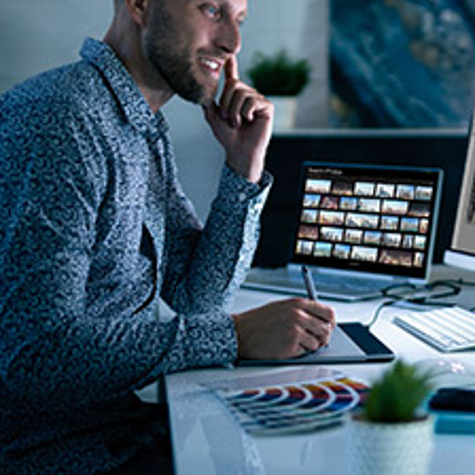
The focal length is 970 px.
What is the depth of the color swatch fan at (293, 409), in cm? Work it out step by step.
Edges: (225, 406), (369, 386)
Real size: about 19.0 cm
Size in pixels = sqrt((369 - 225)^2 + (406 - 386)^2) = 145 px
Distance from the camera = focal length * real size / size in pixels = 970 * 19.0 / 145 = 127.1 cm
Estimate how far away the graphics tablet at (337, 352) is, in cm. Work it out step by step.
Edges: (237, 362), (394, 354)
Real size: about 25.7 cm
Size in pixels = sqrt((394 - 237)^2 + (362 - 354)^2) = 157 px
Distance from the camera = focal length * real size / size in pixels = 970 * 25.7 / 157 = 158.8 cm
